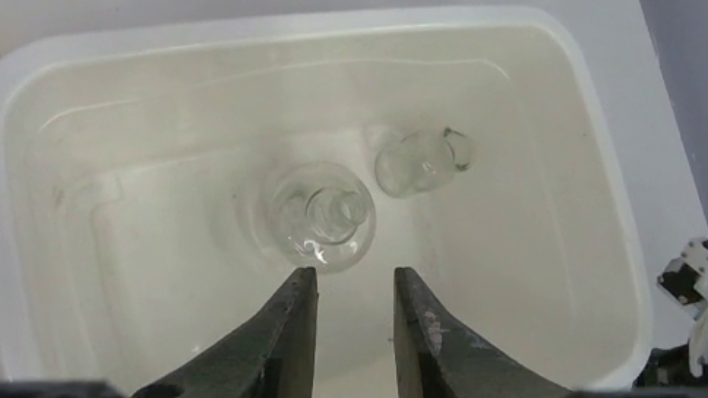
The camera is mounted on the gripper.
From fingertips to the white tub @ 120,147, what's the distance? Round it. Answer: approx. 0.24 meters
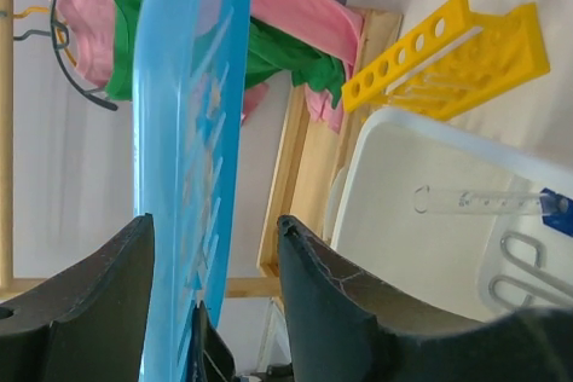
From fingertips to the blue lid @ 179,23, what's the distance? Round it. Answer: approx. 0.06 meters
